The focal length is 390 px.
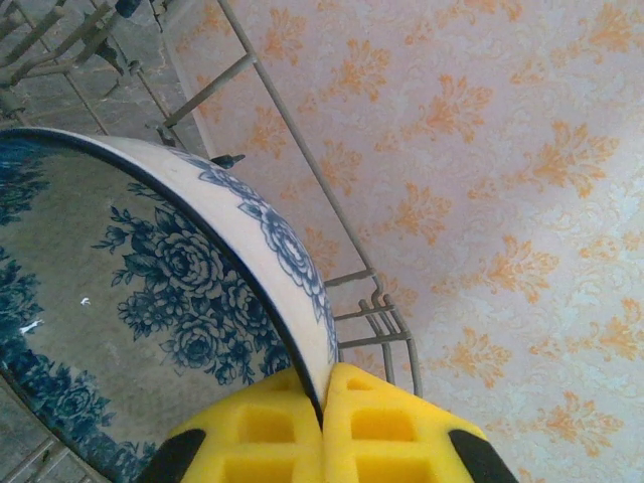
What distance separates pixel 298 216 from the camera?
0.431 metres

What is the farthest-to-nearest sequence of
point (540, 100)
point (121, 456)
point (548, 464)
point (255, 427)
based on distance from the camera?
point (548, 464) → point (540, 100) → point (121, 456) → point (255, 427)

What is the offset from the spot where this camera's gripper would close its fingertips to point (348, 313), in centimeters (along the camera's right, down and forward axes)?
(2.4, 4.5, 32.9)

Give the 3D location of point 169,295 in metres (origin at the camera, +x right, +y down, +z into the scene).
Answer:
(-0.057, 0.021, 0.142)

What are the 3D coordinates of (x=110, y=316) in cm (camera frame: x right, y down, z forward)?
(-7.7, 2.8, 13.9)

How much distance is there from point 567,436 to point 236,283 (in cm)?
35.0

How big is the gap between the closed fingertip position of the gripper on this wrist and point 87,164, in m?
0.086

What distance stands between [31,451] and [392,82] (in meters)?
0.363

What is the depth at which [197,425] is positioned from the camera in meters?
0.065

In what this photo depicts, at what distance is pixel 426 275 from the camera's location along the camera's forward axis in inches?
14.60

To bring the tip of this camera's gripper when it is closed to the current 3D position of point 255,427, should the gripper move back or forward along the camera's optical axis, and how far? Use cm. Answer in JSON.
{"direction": "back", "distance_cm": 2.2}

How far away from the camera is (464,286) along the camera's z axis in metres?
0.355

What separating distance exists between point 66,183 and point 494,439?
40.8 cm

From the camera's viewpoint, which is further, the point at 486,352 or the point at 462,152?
the point at 486,352

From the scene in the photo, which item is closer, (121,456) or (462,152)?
(121,456)

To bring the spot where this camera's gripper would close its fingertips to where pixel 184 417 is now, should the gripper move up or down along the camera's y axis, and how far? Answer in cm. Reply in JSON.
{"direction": "down", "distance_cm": 2.8}

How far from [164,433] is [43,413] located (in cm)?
3.9

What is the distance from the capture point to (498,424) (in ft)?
1.202

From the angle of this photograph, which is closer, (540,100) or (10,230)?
(10,230)

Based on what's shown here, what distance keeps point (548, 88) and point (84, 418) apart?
0.340 meters

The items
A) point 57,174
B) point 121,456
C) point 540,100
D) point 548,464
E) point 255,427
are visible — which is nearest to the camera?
point 255,427

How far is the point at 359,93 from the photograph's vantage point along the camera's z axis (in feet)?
1.197

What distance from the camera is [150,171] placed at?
0.071 metres

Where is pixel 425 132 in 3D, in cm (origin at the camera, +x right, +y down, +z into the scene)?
(8.6, -9.2, 34.2)

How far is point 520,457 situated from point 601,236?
0.716 feet

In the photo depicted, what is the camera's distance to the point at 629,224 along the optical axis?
28.3 cm

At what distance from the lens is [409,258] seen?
0.376 metres
